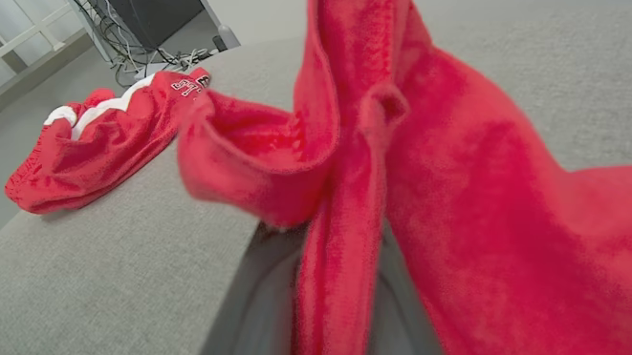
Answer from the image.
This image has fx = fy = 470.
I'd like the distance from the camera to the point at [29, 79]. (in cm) 286.3cm
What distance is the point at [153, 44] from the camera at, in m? 2.089m
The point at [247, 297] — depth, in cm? 7.1cm
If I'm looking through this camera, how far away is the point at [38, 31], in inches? 110.7in
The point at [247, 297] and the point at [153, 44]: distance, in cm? 223.3cm
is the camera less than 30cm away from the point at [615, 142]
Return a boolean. True
